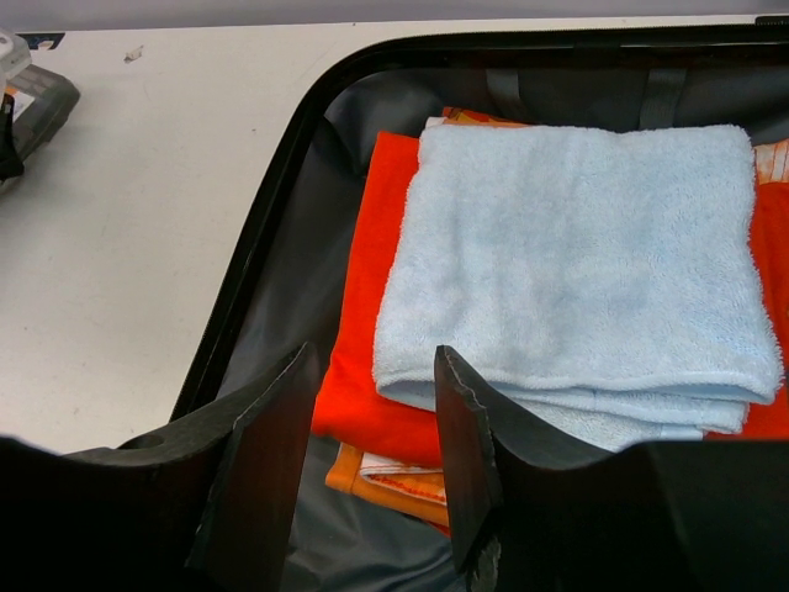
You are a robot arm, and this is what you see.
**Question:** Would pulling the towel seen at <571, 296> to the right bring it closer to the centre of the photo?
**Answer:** no

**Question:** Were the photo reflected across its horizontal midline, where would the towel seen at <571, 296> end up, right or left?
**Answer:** right

